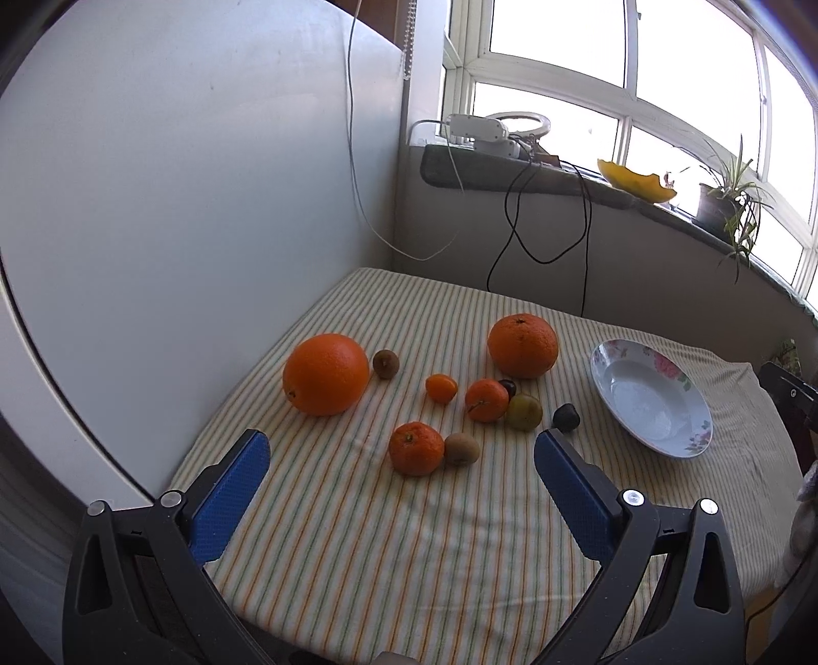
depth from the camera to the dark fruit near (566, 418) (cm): 24.4
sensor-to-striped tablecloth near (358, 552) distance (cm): 16.3
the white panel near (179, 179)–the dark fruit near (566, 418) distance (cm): 36.0
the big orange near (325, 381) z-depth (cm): 22.9
